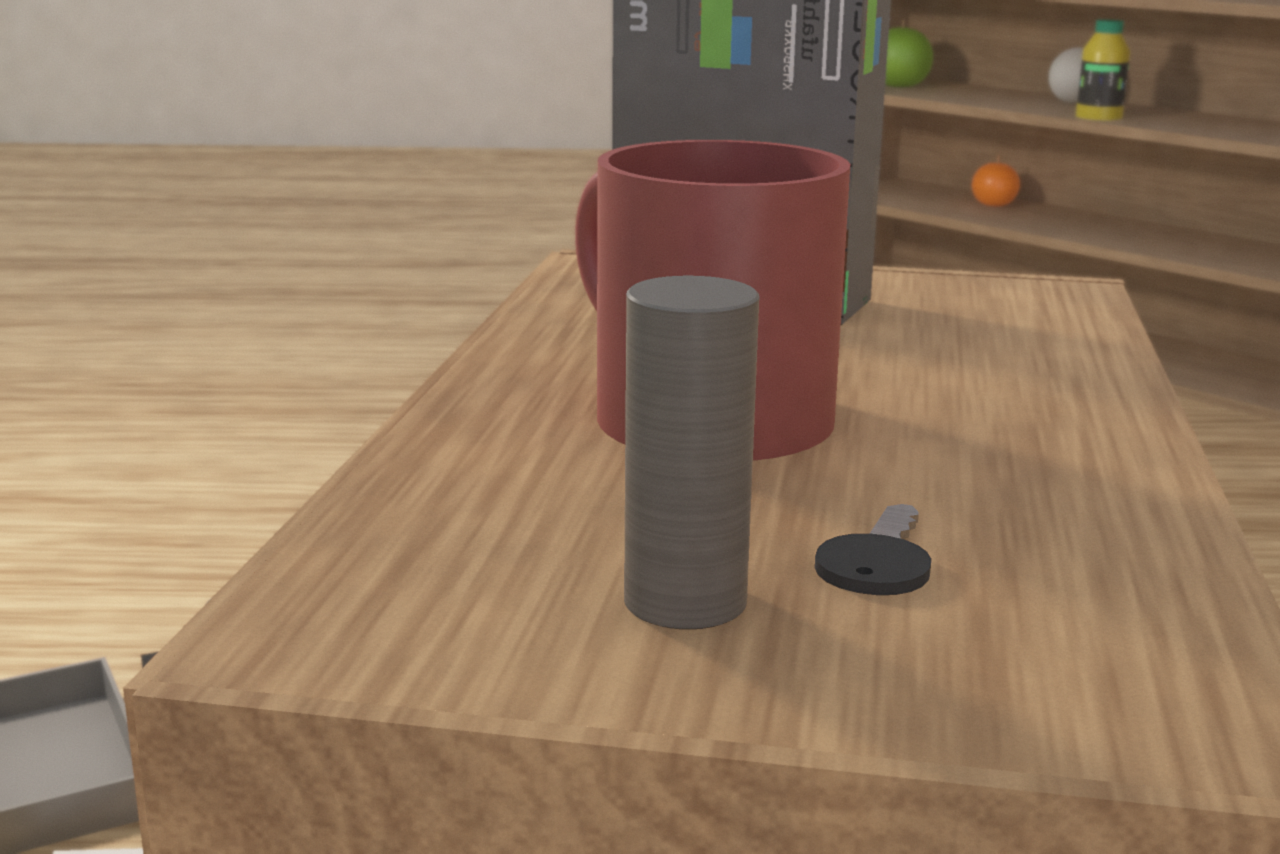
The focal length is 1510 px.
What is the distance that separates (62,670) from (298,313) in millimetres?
1002

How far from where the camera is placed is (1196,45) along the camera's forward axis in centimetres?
178.4

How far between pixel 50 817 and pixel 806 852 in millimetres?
752

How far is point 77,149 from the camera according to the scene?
3.120m

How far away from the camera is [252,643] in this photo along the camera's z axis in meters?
0.315

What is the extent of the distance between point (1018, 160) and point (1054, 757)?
1810 mm

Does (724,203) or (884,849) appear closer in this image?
(884,849)

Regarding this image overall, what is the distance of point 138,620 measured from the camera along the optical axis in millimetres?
1182

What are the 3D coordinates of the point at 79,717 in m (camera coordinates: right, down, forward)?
(-0.387, 0.201, 1.041)

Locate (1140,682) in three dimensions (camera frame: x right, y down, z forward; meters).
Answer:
(0.101, 0.052, 0.304)

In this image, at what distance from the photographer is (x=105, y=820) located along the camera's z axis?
36.34 inches

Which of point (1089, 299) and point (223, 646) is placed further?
point (1089, 299)

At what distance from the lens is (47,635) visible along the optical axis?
1157 mm

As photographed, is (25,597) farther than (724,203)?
Yes

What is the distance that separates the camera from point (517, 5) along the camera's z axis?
10.148ft

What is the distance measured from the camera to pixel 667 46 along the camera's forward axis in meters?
0.533

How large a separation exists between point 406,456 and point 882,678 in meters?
0.165
